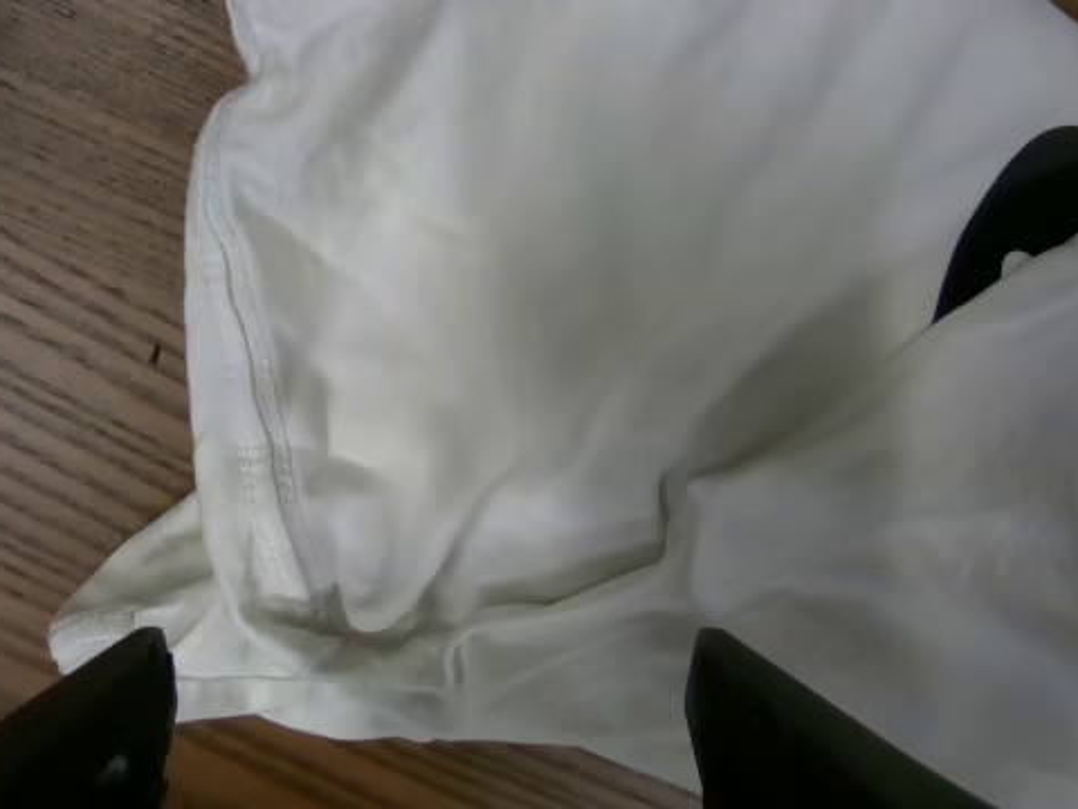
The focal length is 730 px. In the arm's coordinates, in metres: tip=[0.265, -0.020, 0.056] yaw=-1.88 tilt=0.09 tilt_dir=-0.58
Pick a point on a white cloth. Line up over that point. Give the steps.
White cloth: pixel (578, 221)
Spot straight below the gripper: (426, 453)
Error right in the image ≈ 0.030 m
Error up in the image ≈ 0.048 m
Image right, in the arm's axes = (cos(yaw), sin(yaw)) = (cos(-1.88), sin(-1.88)) = (-0.304, -0.953)
Image up, in the arm's axes = (-sin(yaw), cos(yaw)) = (0.953, -0.304)
Move = error right × image right + error up × image up = 0.030 × (-0.304, -0.953) + 0.048 × (0.953, -0.304) = (0.037, -0.043) m
Target = tip + move = (0.265, -0.020) + (0.037, -0.043) = (0.302, -0.063) m
Distance to move = √(0.037² + (-0.043)²) = 0.057 m
Lined up already (within 0.02 m)? 0.057 ≥ 0.02, so no
